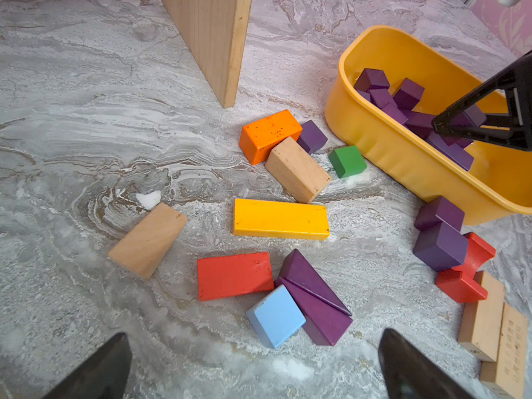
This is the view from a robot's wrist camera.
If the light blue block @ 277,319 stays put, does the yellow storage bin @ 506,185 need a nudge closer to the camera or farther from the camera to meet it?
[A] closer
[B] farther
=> A
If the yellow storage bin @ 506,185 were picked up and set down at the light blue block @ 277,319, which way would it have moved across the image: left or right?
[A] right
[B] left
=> B
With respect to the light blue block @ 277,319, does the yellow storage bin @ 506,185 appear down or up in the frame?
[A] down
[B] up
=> B
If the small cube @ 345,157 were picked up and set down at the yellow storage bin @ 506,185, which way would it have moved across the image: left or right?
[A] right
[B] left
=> A
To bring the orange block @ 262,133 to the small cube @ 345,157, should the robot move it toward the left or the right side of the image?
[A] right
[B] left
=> A
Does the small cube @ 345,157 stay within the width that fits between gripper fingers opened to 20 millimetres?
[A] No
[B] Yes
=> A
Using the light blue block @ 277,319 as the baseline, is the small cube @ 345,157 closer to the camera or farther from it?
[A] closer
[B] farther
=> B
